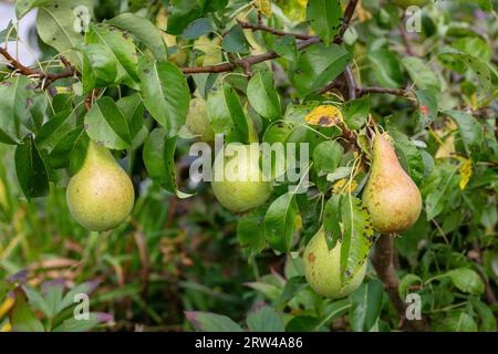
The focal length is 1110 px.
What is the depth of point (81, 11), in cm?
115.4
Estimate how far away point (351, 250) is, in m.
1.078
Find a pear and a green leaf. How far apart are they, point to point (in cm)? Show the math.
Pear: at (390, 190), depth ≈ 109.2 cm
Green leaf: at (354, 237), depth ≈ 107.2 cm
Difference across the image ≈ 5.8 cm
Depth difference = 109.2 - 107.2 = 2.0 cm
Total distance = √(difference across the image² + depth difference²) = √(5.8² + 2.0²) = 6.1 cm
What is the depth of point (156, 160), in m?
1.158
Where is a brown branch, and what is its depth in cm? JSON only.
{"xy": [393, 282], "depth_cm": 145.0}
